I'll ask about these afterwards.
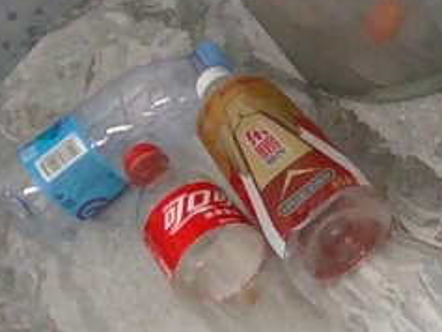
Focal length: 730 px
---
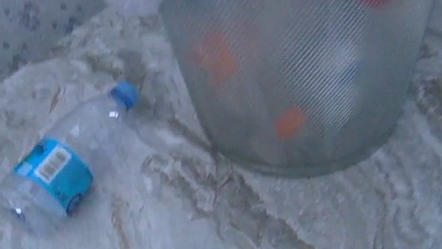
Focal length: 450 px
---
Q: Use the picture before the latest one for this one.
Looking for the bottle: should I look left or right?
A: Right.
